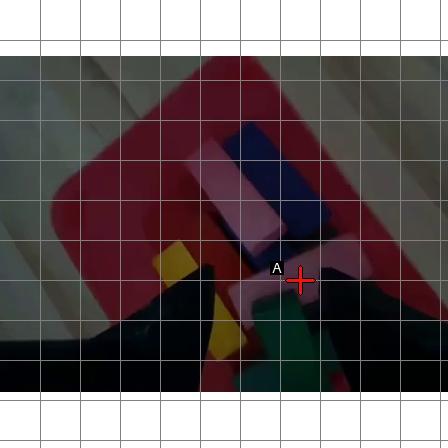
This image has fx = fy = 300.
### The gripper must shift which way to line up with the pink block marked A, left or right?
Right

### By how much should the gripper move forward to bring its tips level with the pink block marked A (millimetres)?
43 mm

